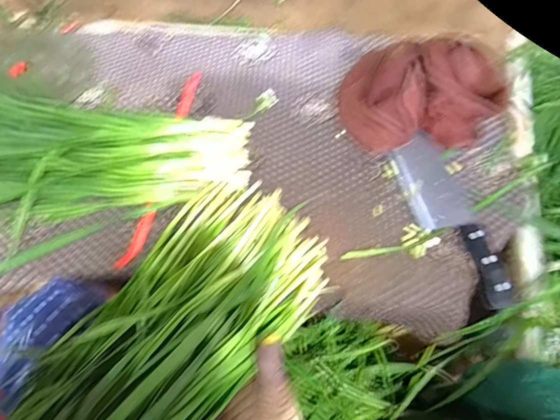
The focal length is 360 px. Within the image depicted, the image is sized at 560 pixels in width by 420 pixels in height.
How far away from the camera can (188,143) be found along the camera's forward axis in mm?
469

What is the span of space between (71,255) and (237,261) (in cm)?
21.6

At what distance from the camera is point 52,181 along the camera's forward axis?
0.45 metres

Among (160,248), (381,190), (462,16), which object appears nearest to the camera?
(160,248)

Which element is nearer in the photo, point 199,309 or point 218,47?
point 199,309

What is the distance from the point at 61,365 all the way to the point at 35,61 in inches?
19.41

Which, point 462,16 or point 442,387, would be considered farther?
point 462,16

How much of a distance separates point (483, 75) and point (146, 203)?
1.567 feet

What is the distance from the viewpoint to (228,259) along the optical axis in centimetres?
34.1

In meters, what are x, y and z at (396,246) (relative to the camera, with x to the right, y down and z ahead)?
(0.136, 0.043, 0.421)

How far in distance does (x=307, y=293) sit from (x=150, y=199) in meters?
0.22

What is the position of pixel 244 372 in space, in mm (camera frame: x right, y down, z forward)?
(-33, 150, 333)

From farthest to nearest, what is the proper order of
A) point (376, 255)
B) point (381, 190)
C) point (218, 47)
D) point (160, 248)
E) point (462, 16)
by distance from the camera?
point (462, 16) → point (218, 47) → point (381, 190) → point (376, 255) → point (160, 248)

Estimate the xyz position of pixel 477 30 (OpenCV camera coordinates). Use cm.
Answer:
(62.6, -56.9, 114.6)

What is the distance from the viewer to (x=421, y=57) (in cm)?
49.6

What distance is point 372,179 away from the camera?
46.9 centimetres

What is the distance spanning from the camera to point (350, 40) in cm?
59.7

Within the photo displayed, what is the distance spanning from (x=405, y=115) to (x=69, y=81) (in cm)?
50.3

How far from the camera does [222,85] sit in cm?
55.2

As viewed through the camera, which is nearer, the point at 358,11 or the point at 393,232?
the point at 393,232

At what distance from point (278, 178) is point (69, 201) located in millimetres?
261

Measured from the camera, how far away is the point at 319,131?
0.51 metres

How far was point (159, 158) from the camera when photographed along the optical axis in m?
0.46
